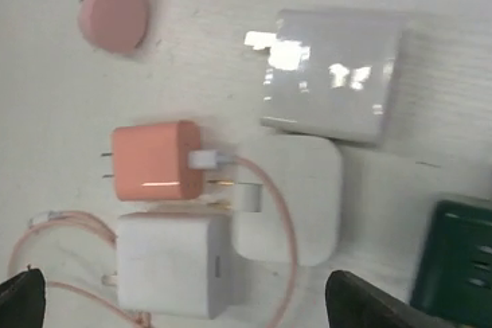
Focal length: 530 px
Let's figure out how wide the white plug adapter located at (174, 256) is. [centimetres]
For the white plug adapter located at (174, 256), the width is 6.2 centimetres.
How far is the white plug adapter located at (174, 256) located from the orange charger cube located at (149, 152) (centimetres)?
Measured in 3D, the distance from the white plug adapter located at (174, 256) to the orange charger cube located at (149, 152) is 5.6 centimetres.
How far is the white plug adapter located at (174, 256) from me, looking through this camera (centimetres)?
The range from the camera to the white plug adapter located at (174, 256) is 28.0 centimetres.
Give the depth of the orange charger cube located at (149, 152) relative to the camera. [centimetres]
From the lens, the orange charger cube located at (149, 152) is about 27.7 centimetres away.
